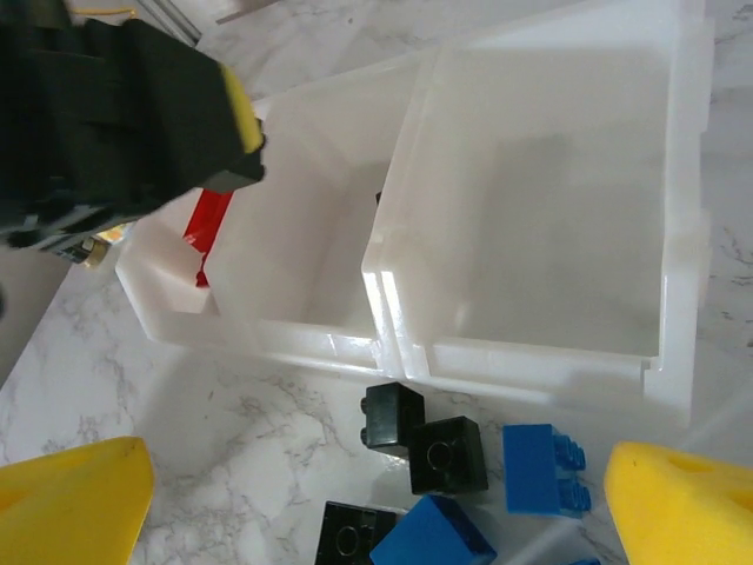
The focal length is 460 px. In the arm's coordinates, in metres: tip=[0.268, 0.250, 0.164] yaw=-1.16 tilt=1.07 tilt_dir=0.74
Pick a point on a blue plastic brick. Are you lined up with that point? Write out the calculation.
Blue plastic brick: at (542, 458)
Where the gripper would land, going straight down: (524, 511)
Gap right in the picture ≈ 0.010 m
Gap up in the picture ≈ 0.018 m
Picture right, in the arm's axes = (cos(yaw), sin(yaw)) = (cos(-1.16), sin(-1.16)) = (0.399, -0.917)
Picture up, in the arm's axes = (-sin(yaw), cos(yaw)) = (0.917, 0.399)
Move = gap right × picture right + gap up × picture up = 0.010 × (0.399, -0.917) + 0.018 × (0.917, 0.399) = (0.020, -0.002) m
Target = tip + move = (0.268, 0.250) + (0.020, -0.002) = (0.288, 0.248) m
Length of the move = √(0.020² + (-0.002)²) = 0.02010 m
Lined up (within 0.02 m)? 0.02010 ≥ 0.02, so no
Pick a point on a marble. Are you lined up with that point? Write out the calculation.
Marble: at (252, 440)
Where the gripper would land, going straight down: (524, 511)
Gap right in the picture ≈ -0.187 m
Gap up in the picture ≈ 0.055 m
Picture right, in the arm's axes = (cos(yaw), sin(yaw)) = (cos(-1.16), sin(-1.16)) = (0.399, -0.917)
Picture up, in the arm's axes = (-sin(yaw), cos(yaw)) = (0.917, 0.399)
Move = gap right × picture right + gap up × picture up = -0.187 × (0.399, -0.917) + 0.055 × (0.917, 0.399) = (-0.024, 0.193) m
Target = tip + move = (0.268, 0.250) + (-0.024, 0.193) = (0.244, 0.443) m
Length of the move = √((-0.024)² + 0.193²) = 0.194 m
Lined up (within 0.02 m)? 0.194 ≥ 0.02, so no
